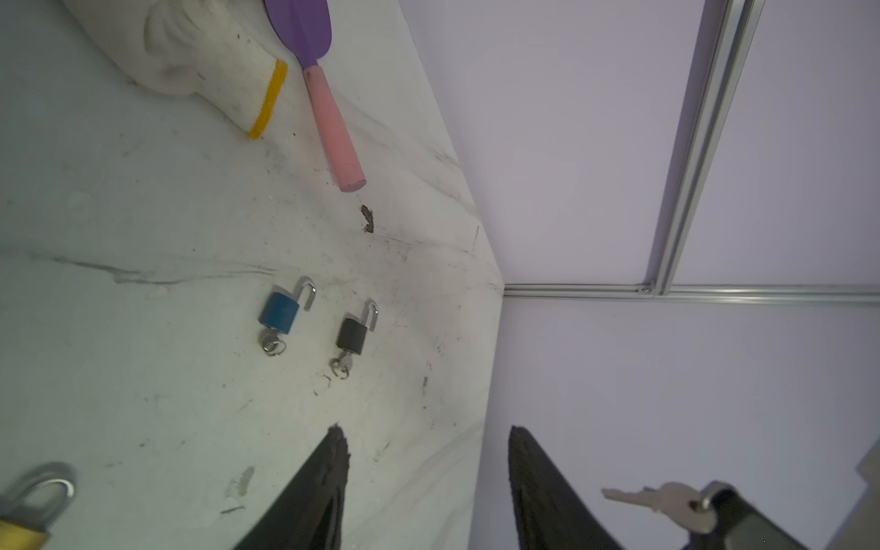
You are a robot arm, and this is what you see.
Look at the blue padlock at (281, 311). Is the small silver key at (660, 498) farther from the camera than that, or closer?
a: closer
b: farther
a
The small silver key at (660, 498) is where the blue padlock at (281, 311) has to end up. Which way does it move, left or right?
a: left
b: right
b
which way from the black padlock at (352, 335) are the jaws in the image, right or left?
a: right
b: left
a
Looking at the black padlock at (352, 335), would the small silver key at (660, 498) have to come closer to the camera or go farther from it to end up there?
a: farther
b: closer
a
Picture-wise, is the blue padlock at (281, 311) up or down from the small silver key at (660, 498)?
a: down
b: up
b
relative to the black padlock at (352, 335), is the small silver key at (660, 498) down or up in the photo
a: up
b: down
b
